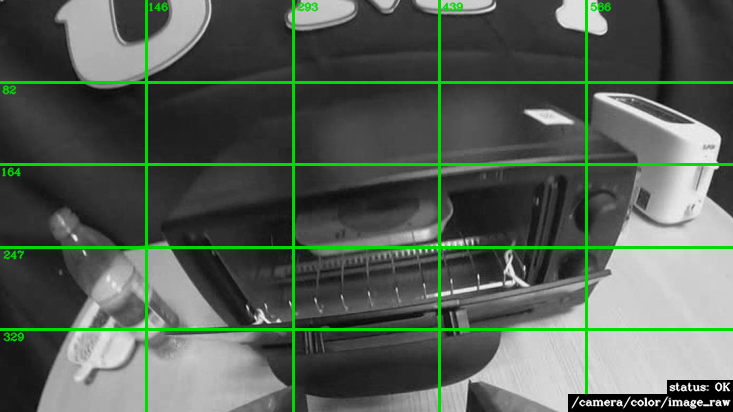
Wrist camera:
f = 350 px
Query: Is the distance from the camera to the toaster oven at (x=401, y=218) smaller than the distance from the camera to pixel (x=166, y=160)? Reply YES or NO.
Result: YES
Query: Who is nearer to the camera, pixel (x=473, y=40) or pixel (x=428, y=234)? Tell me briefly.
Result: Of pixel (x=473, y=40) and pixel (x=428, y=234), nearest the camera position is pixel (x=428, y=234).
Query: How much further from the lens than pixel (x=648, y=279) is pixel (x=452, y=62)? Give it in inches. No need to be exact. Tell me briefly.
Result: The depth gap between pixel (x=648, y=279) and the farther pixel (x=452, y=62) is 11 inches.
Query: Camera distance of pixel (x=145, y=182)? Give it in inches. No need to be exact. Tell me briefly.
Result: The estimated depth of pixel (x=145, y=182) from the camera is 23 inches.
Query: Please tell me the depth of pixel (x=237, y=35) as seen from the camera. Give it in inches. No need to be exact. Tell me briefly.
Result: Pixel (x=237, y=35) is at a depth of 19 inches.
